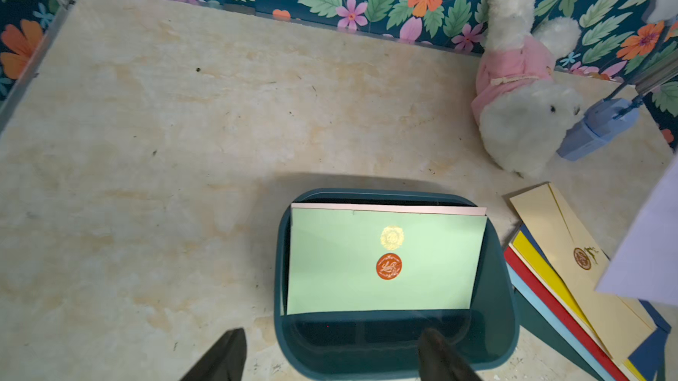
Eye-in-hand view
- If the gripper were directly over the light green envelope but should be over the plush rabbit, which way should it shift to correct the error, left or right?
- Right.
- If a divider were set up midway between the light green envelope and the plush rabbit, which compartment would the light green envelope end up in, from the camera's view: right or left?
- Left.
